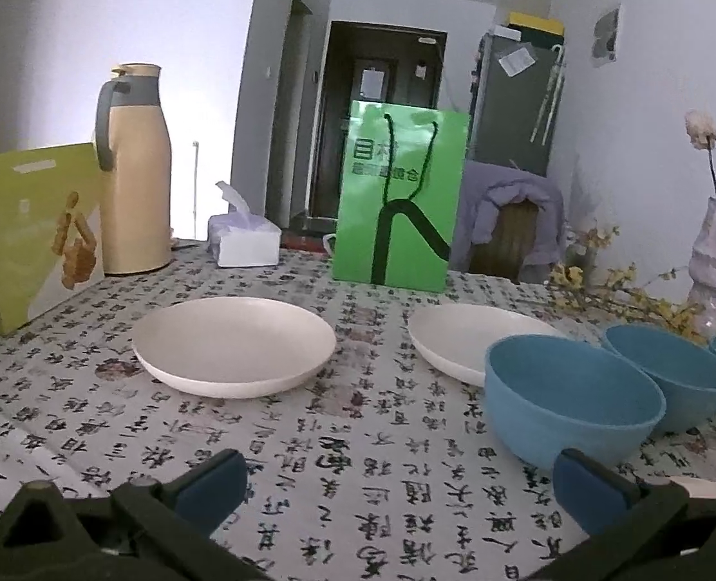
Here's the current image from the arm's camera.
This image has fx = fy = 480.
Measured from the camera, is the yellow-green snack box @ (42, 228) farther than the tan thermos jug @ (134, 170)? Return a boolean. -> false
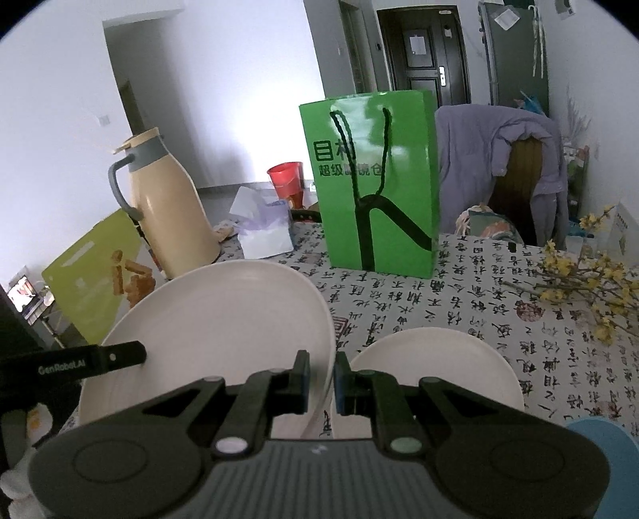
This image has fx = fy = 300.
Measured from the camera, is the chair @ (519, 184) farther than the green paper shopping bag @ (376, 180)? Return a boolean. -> true
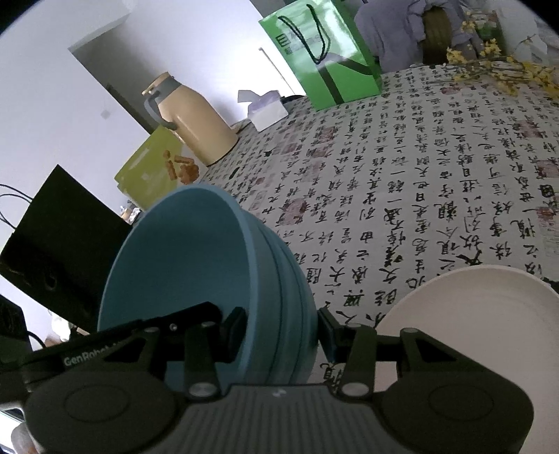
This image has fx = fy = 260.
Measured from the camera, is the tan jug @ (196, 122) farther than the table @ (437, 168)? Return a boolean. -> true
